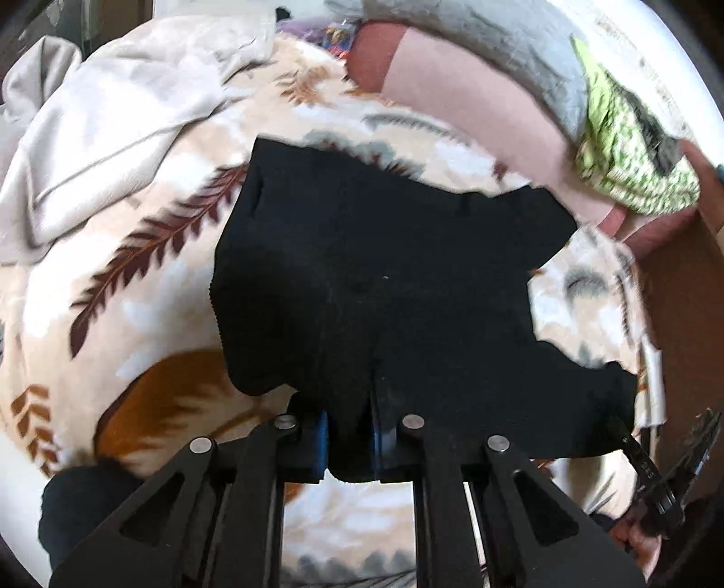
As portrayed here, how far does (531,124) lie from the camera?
400 millimetres

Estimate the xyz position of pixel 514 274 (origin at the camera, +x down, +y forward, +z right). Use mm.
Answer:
(-21, 243, 167)

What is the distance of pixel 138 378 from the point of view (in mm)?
131

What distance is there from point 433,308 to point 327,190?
0.122 meters

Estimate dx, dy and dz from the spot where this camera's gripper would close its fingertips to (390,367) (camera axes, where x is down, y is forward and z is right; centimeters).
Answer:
(0.6, 2.2, 2.5)

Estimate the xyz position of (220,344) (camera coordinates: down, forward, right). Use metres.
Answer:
(0.030, 0.158, -0.078)

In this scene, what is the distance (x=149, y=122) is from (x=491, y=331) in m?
0.326

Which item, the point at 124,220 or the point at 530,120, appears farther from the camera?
the point at 530,120

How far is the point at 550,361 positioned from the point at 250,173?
1.010ft

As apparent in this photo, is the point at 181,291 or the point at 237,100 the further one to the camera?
the point at 237,100

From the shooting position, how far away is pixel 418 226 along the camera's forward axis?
22.4 cm

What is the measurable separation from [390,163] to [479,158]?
0.712 feet

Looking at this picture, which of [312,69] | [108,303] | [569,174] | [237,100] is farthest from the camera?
[569,174]

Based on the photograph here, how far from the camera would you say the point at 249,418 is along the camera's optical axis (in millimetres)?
145

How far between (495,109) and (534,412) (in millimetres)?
542

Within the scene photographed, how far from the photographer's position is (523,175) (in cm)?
47.0

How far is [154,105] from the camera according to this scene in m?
0.153

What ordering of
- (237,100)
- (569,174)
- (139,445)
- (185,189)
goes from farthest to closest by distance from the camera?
(569,174), (237,100), (185,189), (139,445)

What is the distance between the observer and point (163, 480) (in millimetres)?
48

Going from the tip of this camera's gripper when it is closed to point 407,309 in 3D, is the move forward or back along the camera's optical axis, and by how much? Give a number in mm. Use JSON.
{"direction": "forward", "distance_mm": 47}

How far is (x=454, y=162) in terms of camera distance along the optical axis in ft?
1.175

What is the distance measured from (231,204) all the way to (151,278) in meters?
0.085

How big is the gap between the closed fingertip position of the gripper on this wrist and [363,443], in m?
0.045

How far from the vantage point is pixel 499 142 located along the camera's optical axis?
17.77 inches

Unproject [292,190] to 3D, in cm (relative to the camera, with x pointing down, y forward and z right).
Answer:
(-8.0, 19.8, -4.1)

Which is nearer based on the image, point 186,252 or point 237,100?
point 186,252

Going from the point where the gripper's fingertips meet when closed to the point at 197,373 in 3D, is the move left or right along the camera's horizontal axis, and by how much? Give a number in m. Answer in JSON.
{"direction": "left", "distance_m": 0.090}
